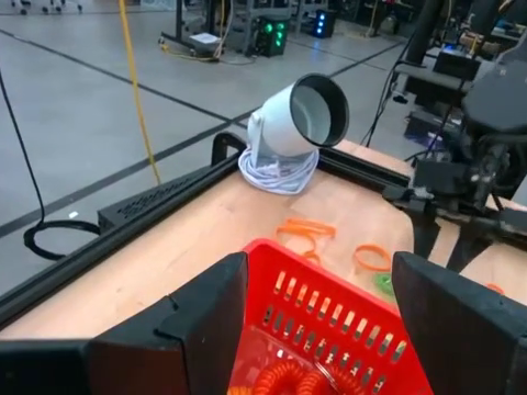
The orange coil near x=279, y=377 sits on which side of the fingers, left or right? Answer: left
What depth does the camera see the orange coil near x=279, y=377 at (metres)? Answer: 0.176 m
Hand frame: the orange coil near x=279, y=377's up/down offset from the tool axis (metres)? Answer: 0.087 m down
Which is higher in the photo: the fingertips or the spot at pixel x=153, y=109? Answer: the spot at pixel x=153, y=109
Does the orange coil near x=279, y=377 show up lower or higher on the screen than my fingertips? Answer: lower
